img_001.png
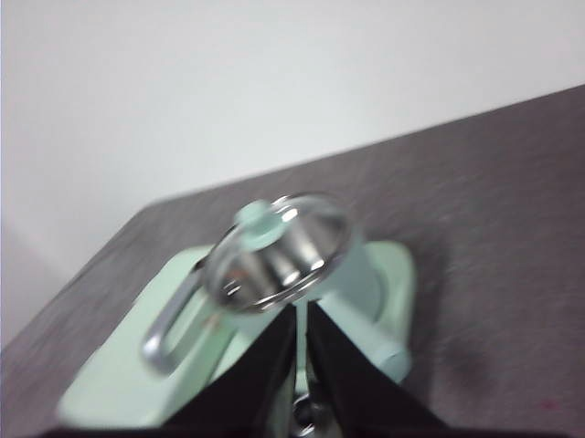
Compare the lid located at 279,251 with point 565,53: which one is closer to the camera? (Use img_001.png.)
The lid located at 279,251
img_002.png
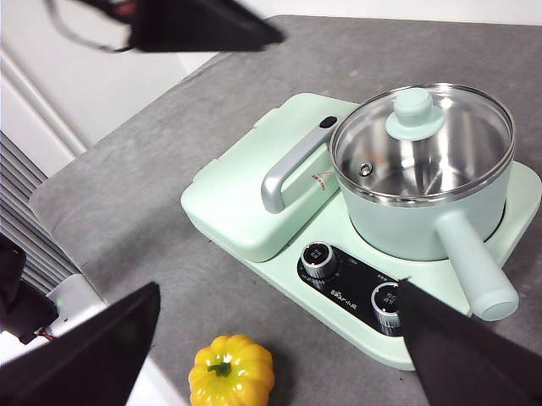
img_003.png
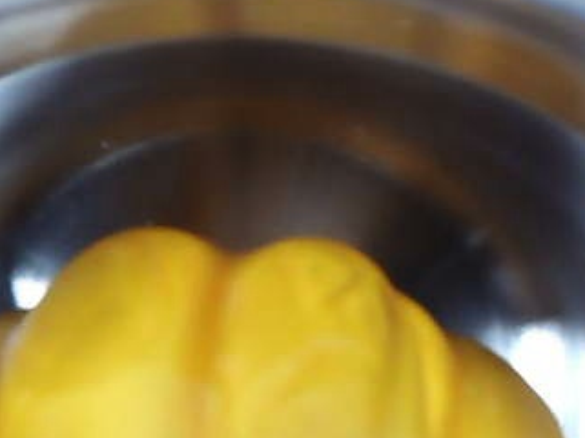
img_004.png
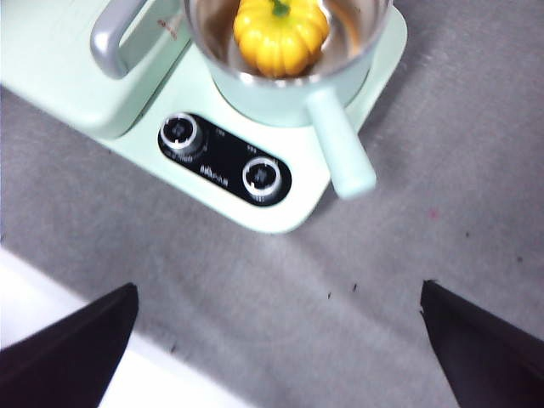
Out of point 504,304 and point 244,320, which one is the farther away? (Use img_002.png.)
Point 244,320
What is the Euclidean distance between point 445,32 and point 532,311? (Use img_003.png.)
6.2 centimetres
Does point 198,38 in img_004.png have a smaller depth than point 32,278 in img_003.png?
No
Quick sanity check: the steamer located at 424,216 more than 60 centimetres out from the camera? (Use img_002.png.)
No
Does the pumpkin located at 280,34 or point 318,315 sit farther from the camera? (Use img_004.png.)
Point 318,315
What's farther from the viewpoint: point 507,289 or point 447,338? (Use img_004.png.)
Point 507,289
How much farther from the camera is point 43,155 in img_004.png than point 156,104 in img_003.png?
28.5 centimetres
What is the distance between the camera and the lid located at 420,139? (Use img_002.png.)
33.5 centimetres
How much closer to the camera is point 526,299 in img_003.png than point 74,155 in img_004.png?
26.8 centimetres
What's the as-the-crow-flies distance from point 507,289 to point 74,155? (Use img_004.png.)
46.7 centimetres
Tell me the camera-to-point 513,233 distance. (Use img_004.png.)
37.8 centimetres
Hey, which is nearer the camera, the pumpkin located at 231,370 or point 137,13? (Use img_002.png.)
Point 137,13
